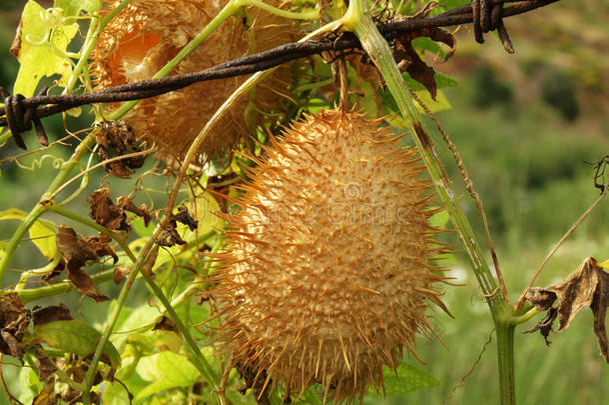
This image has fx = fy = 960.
Prompt: Estimate, in the real 3D scene, the distance from the large spiny fruit @ x=328, y=258 to the withered leaf @ x=78, y=261. Use metres. No need to be exact.
Response: roughly 0.08m

Prompt: Estimate the distance from the camera to the green leaf @ x=75, y=339. Use metres. No need to be exact.
Response: It's about 0.29m away.

Prompt: Which of these two is further from the camera: the large spiny fruit @ x=328, y=258, pixel x=145, y=110?
Response: pixel x=145, y=110

Prompt: Tell me if the withered leaf @ x=78, y=261 is nearer to the camera than 0.1m.
Response: no

Prompt: I want to know how far pixel x=191, y=0 is from the camera. Use metres. No need to be exact.
Response: Around 0.30m.

